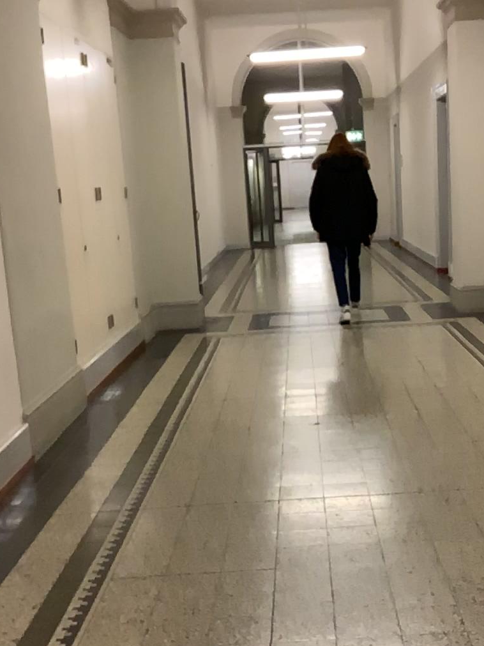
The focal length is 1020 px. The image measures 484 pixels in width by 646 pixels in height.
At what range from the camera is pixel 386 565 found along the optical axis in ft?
11.7

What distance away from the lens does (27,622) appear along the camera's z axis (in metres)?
3.32

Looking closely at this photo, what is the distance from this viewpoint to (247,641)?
309cm

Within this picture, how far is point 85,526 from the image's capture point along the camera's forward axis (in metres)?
4.17

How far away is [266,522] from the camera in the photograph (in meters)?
4.14
